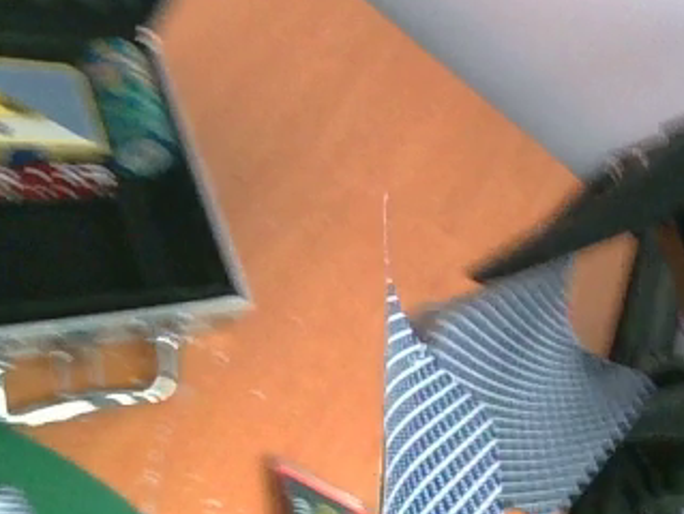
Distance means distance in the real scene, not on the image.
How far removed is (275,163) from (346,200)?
6.0 cm

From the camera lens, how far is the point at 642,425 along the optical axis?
0.25 metres

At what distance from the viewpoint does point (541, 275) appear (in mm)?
247

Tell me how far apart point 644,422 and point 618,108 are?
0.63 metres

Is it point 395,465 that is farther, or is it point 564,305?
point 564,305

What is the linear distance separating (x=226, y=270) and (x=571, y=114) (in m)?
0.48

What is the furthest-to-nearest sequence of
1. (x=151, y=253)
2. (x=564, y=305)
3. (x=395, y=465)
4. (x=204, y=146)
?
(x=204, y=146) > (x=151, y=253) > (x=564, y=305) > (x=395, y=465)

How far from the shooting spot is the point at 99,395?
0.44 m

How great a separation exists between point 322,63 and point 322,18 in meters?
0.06

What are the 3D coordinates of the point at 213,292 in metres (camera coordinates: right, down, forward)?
(-0.073, 0.020, 0.483)

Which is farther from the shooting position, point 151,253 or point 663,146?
point 151,253

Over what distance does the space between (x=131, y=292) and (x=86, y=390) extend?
0.200ft

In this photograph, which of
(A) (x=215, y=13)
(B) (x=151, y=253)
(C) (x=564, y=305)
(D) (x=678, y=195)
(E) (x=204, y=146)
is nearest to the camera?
(D) (x=678, y=195)

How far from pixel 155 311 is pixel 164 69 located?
18.4 cm

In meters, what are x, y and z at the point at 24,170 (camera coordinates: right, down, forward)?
(-0.180, -0.049, 0.480)

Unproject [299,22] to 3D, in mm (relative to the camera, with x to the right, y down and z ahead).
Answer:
(-37, -202, 726)

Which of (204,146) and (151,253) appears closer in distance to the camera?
(151,253)

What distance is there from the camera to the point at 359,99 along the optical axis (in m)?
0.71

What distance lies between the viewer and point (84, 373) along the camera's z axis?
45.1 centimetres

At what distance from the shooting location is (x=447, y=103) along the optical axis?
77.2 centimetres

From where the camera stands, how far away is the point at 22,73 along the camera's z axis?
1.655 feet

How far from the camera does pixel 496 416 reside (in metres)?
0.21

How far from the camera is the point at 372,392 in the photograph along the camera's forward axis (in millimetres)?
545
